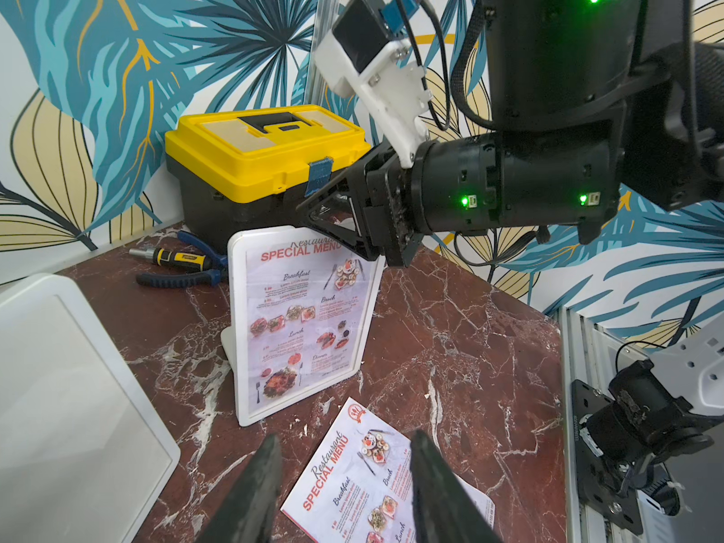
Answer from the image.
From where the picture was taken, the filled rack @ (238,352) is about 28 cm away.
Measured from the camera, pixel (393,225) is 19 cm away.
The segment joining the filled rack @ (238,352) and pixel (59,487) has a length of 14 cm.
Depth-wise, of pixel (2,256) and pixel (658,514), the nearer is pixel (2,256).
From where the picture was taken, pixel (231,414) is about 34 cm away.
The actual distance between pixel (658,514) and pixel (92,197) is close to 89 cm.
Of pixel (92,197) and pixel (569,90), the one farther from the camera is pixel (92,197).
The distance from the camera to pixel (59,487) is 18 cm.
